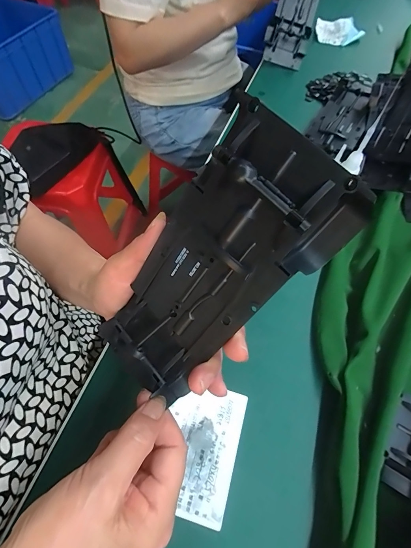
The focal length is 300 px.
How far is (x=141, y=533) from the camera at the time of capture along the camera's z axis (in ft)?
0.501

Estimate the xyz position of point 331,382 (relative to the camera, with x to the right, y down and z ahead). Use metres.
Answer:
(0.113, 0.097, 0.269)

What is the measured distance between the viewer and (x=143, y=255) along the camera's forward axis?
0.601 ft

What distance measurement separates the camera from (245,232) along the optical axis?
5.48 inches

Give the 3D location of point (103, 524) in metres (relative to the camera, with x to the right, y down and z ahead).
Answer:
(-0.050, 0.122, 0.146)

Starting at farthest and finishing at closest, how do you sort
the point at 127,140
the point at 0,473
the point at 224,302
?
the point at 127,140 > the point at 0,473 > the point at 224,302

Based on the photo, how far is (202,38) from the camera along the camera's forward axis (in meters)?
0.575

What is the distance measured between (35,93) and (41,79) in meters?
0.081

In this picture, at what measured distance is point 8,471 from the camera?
0.228 m

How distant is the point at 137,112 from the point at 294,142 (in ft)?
2.504

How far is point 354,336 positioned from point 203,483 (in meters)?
0.186

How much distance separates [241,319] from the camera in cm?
15.5

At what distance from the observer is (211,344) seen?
6.67 inches

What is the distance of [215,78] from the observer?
2.404ft

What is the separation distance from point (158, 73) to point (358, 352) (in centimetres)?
70.7

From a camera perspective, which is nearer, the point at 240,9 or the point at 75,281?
the point at 75,281

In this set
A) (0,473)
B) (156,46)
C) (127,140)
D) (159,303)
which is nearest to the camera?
(159,303)

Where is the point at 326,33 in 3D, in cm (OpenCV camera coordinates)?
(26.0, -51.7, 64.5)

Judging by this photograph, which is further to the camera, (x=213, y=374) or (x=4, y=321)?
(x=4, y=321)

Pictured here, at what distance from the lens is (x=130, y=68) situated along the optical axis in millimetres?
575

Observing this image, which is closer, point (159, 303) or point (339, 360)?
point (159, 303)

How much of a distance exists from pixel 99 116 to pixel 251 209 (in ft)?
6.142

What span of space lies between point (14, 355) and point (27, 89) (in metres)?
2.017
